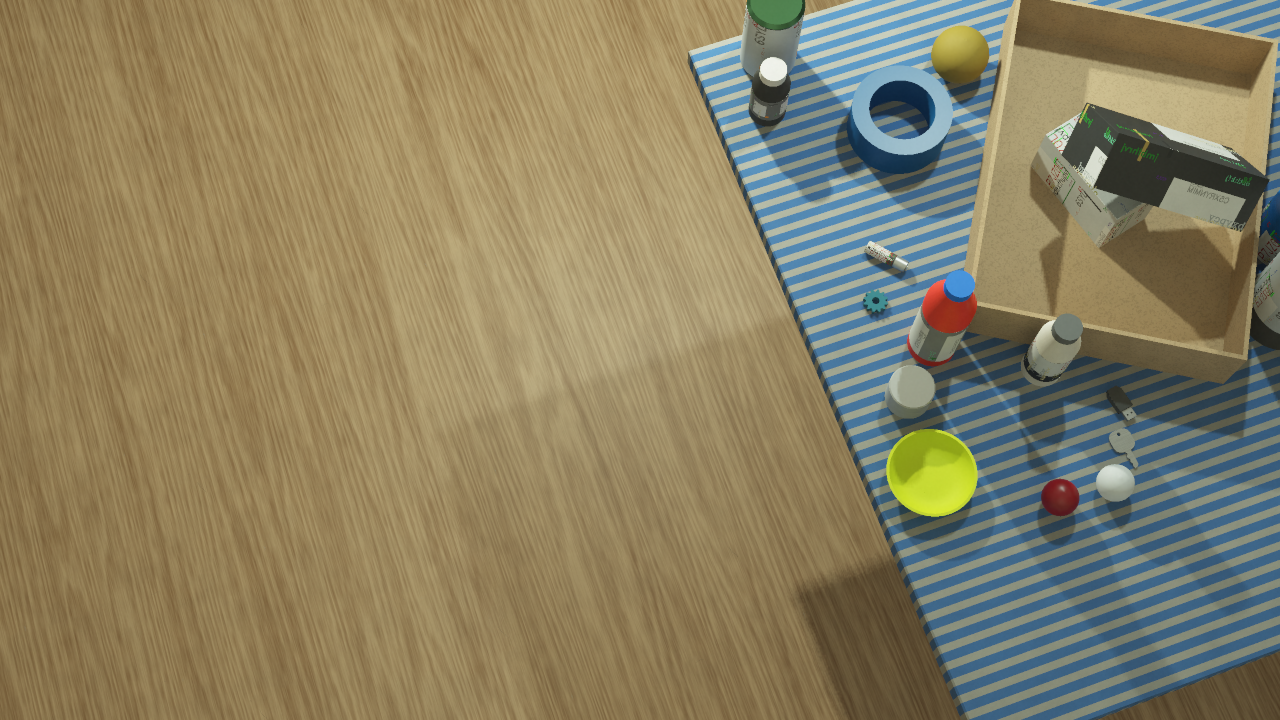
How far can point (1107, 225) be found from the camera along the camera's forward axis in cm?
185.2

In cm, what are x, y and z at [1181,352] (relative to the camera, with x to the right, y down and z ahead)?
(58.0, -0.8, 179.3)

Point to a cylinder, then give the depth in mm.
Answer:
(910,391), 1802 mm

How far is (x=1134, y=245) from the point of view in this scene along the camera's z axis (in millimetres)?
1900

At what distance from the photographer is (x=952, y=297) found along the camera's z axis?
1.701 metres

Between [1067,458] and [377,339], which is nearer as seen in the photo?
[1067,458]

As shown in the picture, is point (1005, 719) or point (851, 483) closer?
point (1005, 719)

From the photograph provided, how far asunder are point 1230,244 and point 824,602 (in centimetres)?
88.9

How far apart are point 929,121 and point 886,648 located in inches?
35.53

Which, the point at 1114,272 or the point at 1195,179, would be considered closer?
the point at 1195,179

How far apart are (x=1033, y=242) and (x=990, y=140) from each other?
12.6 cm

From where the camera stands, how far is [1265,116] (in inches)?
74.08

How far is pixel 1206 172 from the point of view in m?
1.747

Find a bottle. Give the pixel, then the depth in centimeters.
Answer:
[1052, 350], 175.8 centimeters

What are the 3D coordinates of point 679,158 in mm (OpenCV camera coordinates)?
(66, -335, 2784)

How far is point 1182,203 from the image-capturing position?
1.761 m

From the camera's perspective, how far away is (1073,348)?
5.757ft

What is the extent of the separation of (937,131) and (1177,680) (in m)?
0.651

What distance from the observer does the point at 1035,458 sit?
181.4cm
